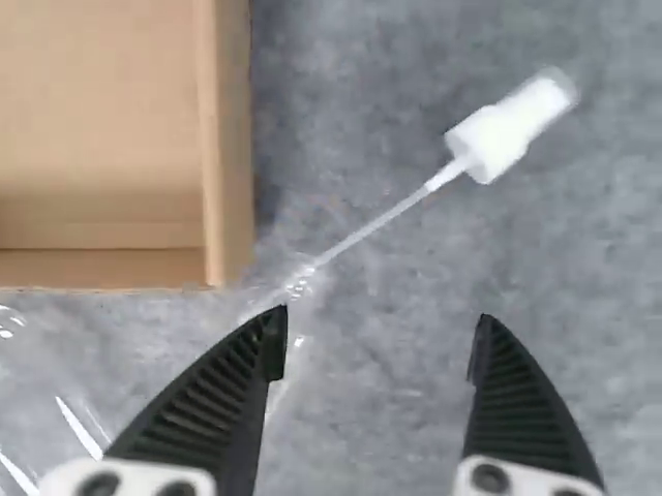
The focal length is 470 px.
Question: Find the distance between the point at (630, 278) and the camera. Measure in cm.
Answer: 18.8 centimetres

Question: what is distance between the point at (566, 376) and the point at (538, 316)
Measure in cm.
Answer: 3.0 centimetres

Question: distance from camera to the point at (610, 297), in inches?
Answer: 7.5 inches

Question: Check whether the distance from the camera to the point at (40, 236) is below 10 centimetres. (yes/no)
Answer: no

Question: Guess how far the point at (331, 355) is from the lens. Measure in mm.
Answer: 196 millimetres

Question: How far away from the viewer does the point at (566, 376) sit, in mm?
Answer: 197 millimetres

